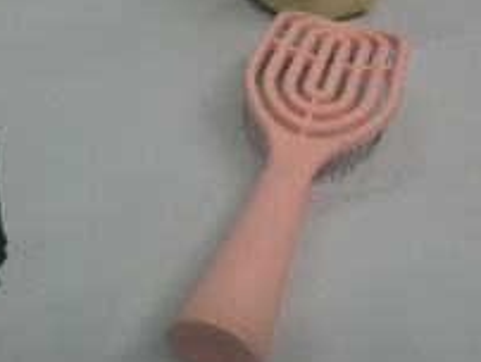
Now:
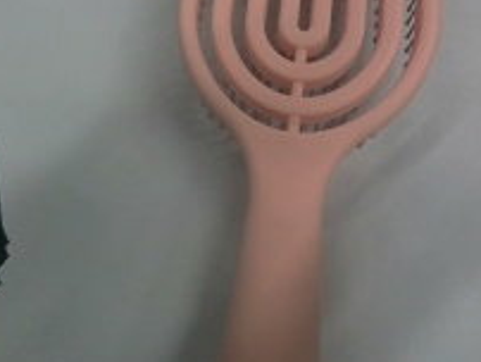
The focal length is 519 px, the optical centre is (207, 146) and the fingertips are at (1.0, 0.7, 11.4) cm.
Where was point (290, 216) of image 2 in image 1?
[292, 171]
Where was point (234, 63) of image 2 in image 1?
[274, 96]
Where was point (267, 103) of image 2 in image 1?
[289, 119]
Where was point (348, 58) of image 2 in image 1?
[343, 106]
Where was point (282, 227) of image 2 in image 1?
[285, 175]
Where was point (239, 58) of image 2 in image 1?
[277, 95]
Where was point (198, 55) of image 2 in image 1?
[253, 89]
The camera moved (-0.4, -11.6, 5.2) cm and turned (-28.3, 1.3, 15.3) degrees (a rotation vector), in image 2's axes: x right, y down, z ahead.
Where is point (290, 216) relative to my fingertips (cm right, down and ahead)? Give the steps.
In image 1: (292, 171)
Lens distortion: small
With the camera's turn undone = (292, 171) rotated by (28.3, -1.3, -15.3) degrees = (256, -124)
Parallax in y = -124 - 216 = -340 px
Pixels from centre = -124 - 146 = -270 px
Depth = (focal length * move down - pixels from centre * move ahead) / parallax = (519 * (-11.6) - (-270) * 5.2) / (-340) = (-6020.4 - (-1404)) / (-340) = -4616.4 / (-340) = 13.6 cm
Right of the camera = (x - centre x) * depth / focal length = (290 - 207) * 13.6 / 519 = 2.2 cm
Down from the camera = (y - centre y) * depth / focal length = (216 - 146) * 13.6 / 519 = 1.8 cm
From the fingertips = (right, down, depth) - fingertips = (2.2, 1.8, 13.6) - (1.0, 0.7, 11.4) = (1.2, 1.1, 2.2) cm
Between the fingers? no
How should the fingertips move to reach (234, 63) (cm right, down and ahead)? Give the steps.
In image 1: (274, 96)
Lens distortion: small
With the camera's turn undone = (274, 96) rotated by (28.3, -1.3, -15.3) degrees = (216, -217)
Parallax in y = -217 - 63 = -280 px
Pixels from centre = -217 - 146 = -363 px
Depth = (focal length * move down - pixels from centre * move ahead) / parallax = (519 * (-11.6) - (-363) * 5.2) / (-280) = (-6020.4 - (-1887.6)) / (-280) = -4132.8 / (-280) = 14.8 cm
Right of the camera = (x - centre x) * depth / focal length = (234 - 207) * 14.8 / 519 = 0.8 cm
Down from the camera = (y - centre y) * depth / focal length = (63 - 146) * 14.8 / 519 = -2.4 cm
From the fingertips = (right, down, depth) - fingertips = (0.8, -2.4, 14.8) - (1.0, 0.7, 11.4) = (-0.2, -3.1, 3.4) cm
Between the fingers? no
